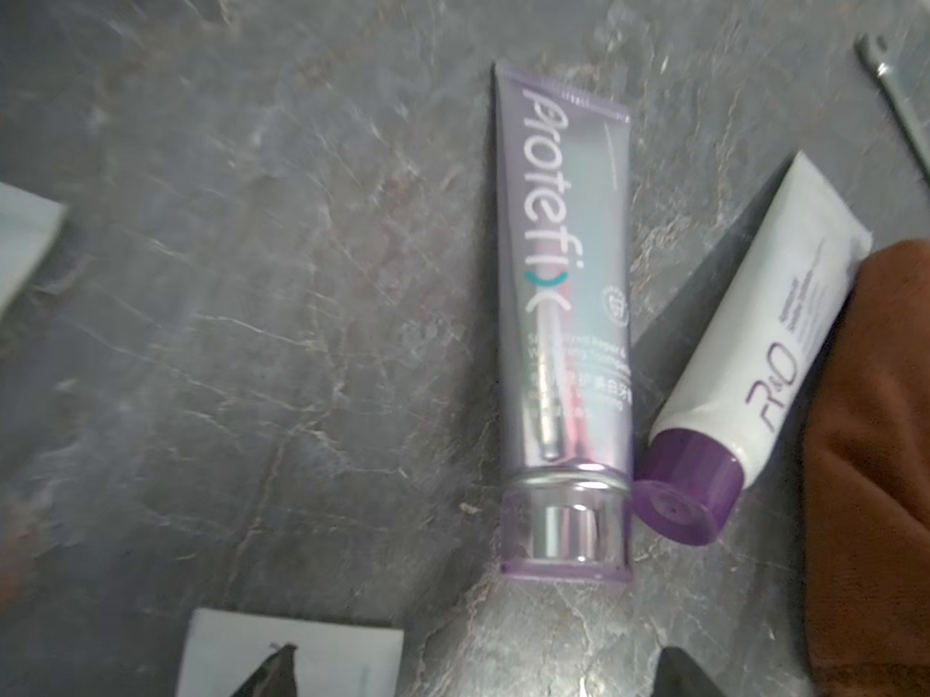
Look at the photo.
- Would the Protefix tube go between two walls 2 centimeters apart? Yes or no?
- No
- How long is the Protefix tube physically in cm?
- 14.9 centimeters
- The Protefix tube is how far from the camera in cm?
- 13.0 centimeters
